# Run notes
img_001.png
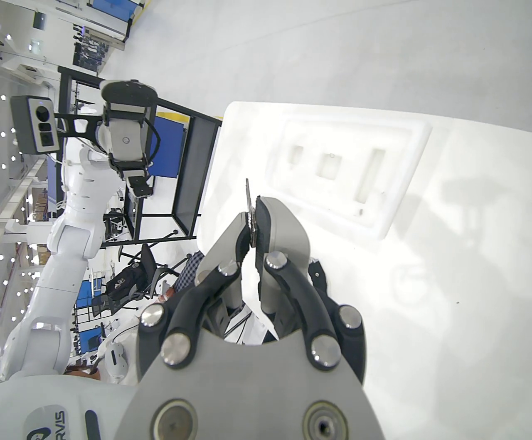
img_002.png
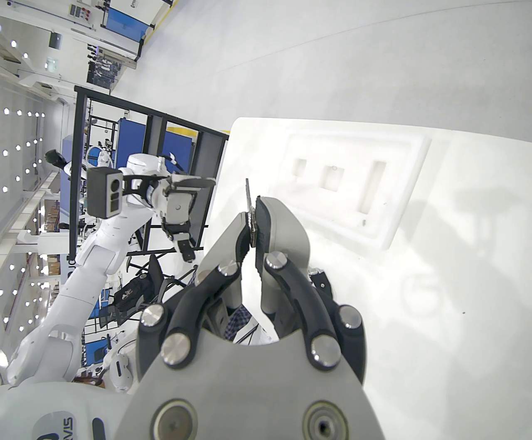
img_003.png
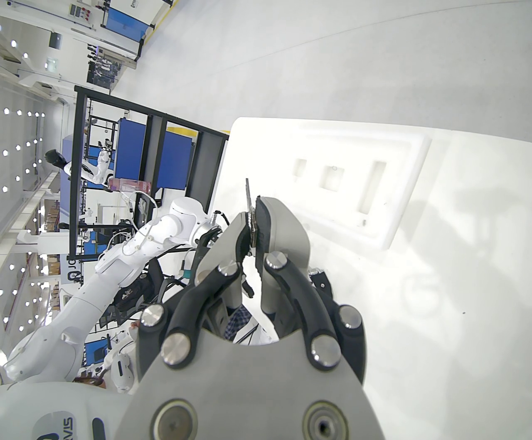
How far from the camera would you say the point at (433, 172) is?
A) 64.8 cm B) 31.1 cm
B
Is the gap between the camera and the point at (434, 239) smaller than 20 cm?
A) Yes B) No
B
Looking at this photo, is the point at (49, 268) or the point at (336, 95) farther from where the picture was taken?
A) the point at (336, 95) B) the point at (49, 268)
B
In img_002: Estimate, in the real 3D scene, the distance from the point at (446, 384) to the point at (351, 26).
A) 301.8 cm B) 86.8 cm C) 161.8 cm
C
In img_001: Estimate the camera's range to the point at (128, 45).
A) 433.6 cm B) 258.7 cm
A
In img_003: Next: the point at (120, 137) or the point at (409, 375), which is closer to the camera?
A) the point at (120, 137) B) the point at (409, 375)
B
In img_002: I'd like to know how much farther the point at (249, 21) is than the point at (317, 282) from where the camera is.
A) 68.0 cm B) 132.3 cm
B
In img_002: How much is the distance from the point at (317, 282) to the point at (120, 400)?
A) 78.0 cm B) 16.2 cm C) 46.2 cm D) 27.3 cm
C
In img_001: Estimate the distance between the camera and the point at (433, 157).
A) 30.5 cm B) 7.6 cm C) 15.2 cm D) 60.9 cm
A
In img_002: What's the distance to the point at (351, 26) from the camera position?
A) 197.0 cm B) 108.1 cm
B
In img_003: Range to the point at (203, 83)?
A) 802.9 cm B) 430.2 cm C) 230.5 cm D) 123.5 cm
C
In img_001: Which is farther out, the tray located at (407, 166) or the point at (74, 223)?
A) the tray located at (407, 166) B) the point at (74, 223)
B
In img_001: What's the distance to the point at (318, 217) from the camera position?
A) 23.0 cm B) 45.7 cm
B
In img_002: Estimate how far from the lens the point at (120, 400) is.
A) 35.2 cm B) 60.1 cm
A
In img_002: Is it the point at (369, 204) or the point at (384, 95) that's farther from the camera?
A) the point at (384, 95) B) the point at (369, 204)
A
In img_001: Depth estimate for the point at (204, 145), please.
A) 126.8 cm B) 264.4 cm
A
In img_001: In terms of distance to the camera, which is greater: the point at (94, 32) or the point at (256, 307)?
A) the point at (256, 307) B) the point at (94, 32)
B
